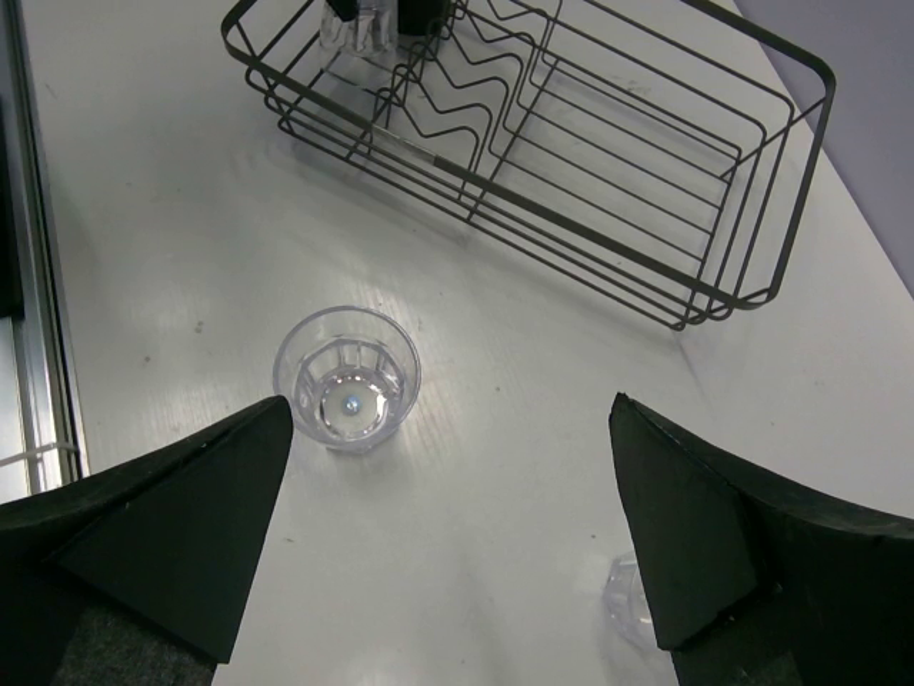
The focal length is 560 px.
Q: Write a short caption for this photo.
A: Gripper above a clear cup near a wire rack
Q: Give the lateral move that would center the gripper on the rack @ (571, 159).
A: right: 9.6 centimeters
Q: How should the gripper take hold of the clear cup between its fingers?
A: Gently, by its sides, without squeezing hard
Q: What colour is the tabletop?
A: White
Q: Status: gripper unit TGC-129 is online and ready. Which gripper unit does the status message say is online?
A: TGC-129
